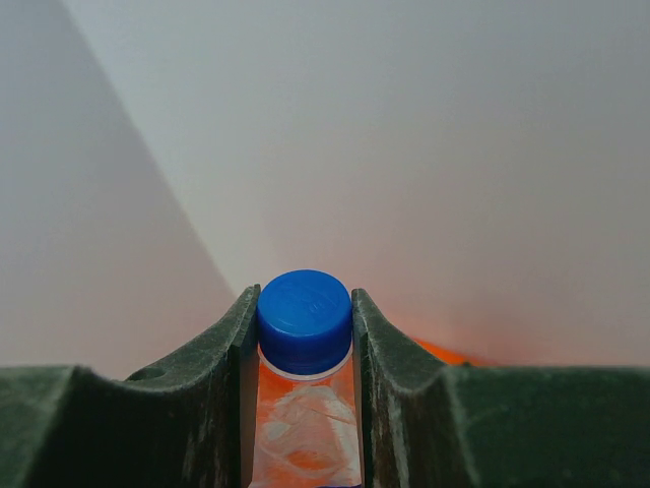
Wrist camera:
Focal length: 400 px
Between pixel column 159, row 349 and pixel column 466, row 254, which is nearer the lens?
pixel column 466, row 254
What's the depth to pixel column 134, row 130? Give it in inches.
16.1 inches
Taking depth into account, what's the distance between pixel column 381, row 111 and pixel column 134, row 130? Give it in inches.
11.7 inches
